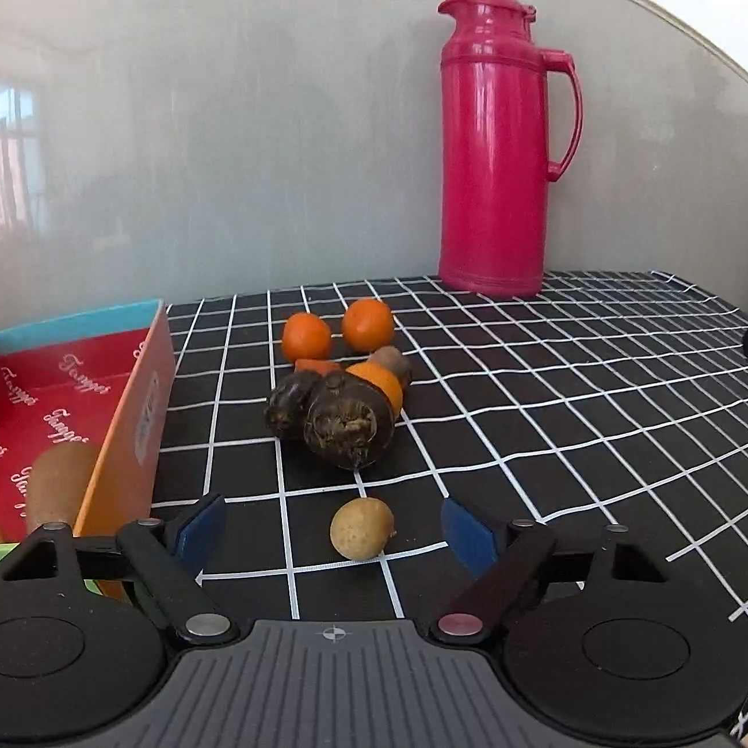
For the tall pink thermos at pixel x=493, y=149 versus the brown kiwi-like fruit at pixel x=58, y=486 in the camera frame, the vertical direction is up.
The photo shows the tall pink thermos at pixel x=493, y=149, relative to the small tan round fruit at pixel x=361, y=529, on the right.
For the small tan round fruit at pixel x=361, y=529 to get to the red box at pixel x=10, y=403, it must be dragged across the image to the left.
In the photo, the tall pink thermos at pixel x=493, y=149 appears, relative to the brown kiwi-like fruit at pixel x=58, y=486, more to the right.
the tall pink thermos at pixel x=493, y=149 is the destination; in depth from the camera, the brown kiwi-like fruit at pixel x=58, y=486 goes farther
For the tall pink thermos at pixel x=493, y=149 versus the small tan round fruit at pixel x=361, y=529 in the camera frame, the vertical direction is up.
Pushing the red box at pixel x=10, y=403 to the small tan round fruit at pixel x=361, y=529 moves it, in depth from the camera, closer
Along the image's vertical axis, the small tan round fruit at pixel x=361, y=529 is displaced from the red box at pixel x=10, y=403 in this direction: down.
